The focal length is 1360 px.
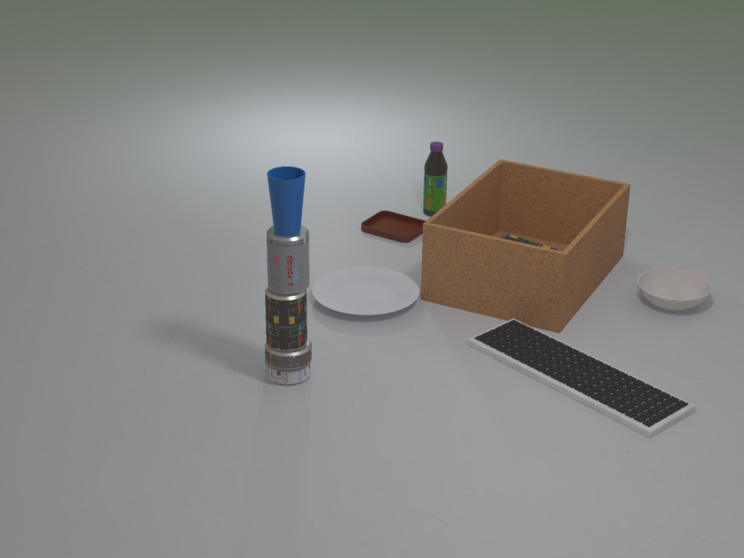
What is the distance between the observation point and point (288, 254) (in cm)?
236.0

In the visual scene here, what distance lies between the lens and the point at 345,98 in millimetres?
3905

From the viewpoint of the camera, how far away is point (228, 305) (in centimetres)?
274.9

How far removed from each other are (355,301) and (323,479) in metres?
0.62

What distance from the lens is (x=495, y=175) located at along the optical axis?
299.4 centimetres

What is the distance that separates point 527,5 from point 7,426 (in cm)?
301.7

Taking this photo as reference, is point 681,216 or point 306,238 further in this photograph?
point 681,216

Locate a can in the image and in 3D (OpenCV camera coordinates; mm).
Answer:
[285, 320], at (-152, 74, 2408)

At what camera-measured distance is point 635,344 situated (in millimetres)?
2624

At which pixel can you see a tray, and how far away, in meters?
(393, 227), 3.097 meters

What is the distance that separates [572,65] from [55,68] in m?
1.58

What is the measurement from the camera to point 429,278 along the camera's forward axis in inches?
108.32

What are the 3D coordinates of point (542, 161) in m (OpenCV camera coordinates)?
(0.435, -0.300, 3.480)

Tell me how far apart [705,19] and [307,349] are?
9.104 ft

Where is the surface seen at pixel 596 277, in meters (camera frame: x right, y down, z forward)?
(0.463, -0.004, 2.815)

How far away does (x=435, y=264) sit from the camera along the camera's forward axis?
2730 mm

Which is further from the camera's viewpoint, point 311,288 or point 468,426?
point 311,288

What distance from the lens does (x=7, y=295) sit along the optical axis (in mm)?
2778

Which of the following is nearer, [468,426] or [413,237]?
[468,426]
